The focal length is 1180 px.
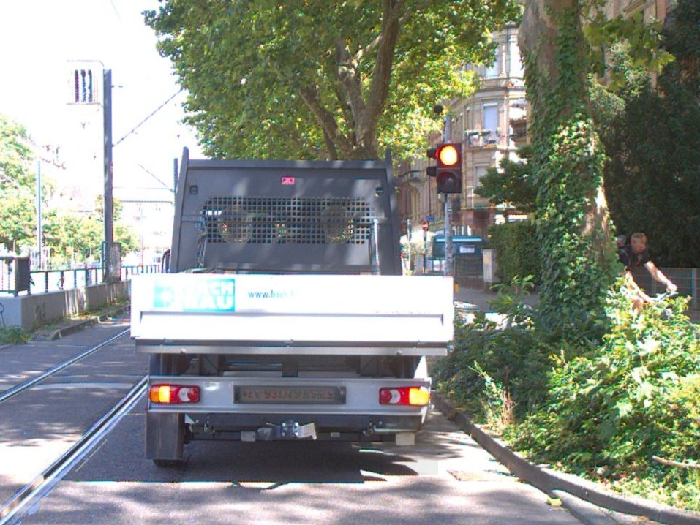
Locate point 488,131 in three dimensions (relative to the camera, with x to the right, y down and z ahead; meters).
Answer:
(9.38, -8.41, 80.49)

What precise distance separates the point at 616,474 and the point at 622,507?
77 centimetres

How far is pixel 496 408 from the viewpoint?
10.7m

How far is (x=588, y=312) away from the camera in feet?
37.2

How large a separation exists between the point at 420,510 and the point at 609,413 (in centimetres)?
182

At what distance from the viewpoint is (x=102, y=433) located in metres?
10.2

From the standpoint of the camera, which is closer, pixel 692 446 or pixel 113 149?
pixel 692 446

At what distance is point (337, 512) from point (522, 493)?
138 centimetres

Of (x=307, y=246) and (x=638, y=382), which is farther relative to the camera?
(x=307, y=246)

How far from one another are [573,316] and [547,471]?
10.6ft

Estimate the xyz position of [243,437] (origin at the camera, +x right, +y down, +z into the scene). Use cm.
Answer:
(-79, 125, 880)

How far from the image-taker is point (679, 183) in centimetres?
2892

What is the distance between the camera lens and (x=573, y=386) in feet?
29.1

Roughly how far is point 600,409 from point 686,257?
2234cm

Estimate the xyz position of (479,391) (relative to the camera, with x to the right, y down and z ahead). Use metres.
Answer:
(1.29, 1.23, 11.91)

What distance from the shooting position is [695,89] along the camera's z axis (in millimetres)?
29434

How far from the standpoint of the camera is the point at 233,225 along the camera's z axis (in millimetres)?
10133

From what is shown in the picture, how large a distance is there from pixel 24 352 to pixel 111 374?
13.8ft

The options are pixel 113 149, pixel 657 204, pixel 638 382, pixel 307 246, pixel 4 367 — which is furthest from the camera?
pixel 113 149

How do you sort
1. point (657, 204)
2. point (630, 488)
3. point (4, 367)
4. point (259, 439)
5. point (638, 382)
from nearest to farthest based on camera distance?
point (630, 488), point (638, 382), point (259, 439), point (4, 367), point (657, 204)

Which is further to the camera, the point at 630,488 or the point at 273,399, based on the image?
the point at 273,399

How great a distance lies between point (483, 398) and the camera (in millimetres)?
11161

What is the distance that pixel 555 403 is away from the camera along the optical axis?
896cm
